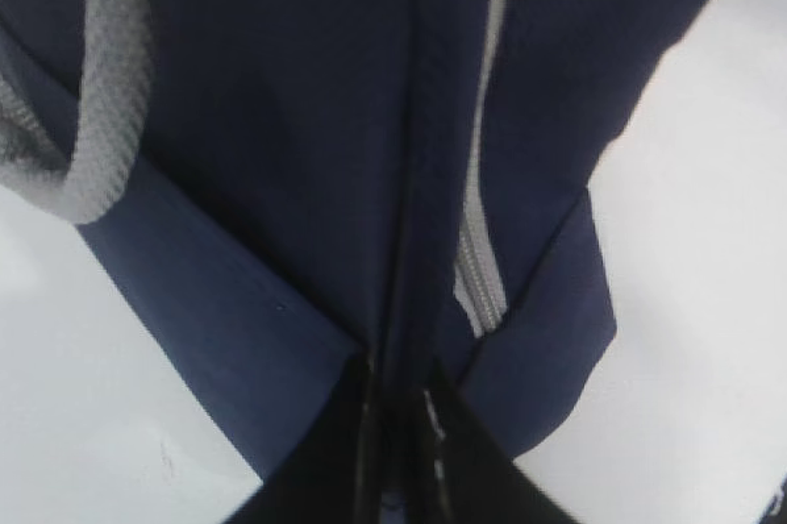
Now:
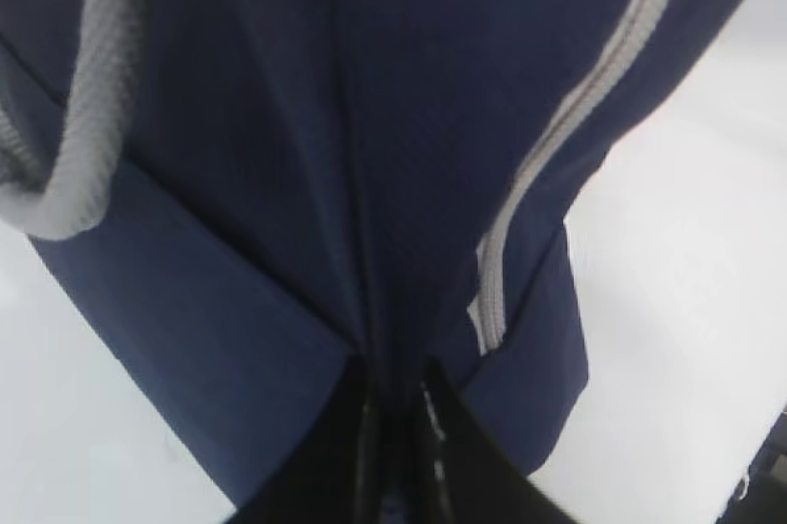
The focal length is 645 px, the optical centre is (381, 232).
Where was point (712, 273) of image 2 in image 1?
[740, 263]
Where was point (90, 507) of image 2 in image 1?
[82, 501]
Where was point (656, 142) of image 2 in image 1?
[683, 123]
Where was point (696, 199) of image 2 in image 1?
[725, 184]
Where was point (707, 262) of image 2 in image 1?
[735, 251]
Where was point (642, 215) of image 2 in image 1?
[668, 200]
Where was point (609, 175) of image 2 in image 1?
[634, 157]
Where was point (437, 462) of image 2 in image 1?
on the gripper
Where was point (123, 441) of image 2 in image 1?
[117, 432]
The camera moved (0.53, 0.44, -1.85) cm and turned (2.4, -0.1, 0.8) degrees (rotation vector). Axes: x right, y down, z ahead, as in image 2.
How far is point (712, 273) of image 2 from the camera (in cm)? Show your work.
Same point in image 1: (740, 263)
Lens distortion: small
Corrected for the turn = (740, 263) rotated by (-2.4, 0.1, -0.8) degrees = (743, 285)
Disparity in x = 743 - 712 = 31 px
Pixels from centre = 743 - 381 = 362 px
Depth = (focal length · move right - pixels from centre · move ahead) / disparity = (645 · 0.53 - 362 · (-1.85)) / 31 = (341.85 - (-669.7)) / 31 = 1011.55 / 31 = 32.6 cm
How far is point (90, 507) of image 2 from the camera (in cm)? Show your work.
Same point in image 1: (82, 501)
Lens distortion: small
Corrected for the turn = (82, 501) rotated by (-2.4, 0.1, -0.8) degrees = (82, 537)
Disparity in y = 537 - 507 = 30 px
Pixels from centre = 537 - 232 = 305 px
Depth = (focal length · move down - pixels from centre · move ahead) / disparity = (645 · 0.44 - 305 · (-1.85)) / 30 = (283.8 - (-564.25)) / 30 = 848.05 / 30 = 28.3 cm
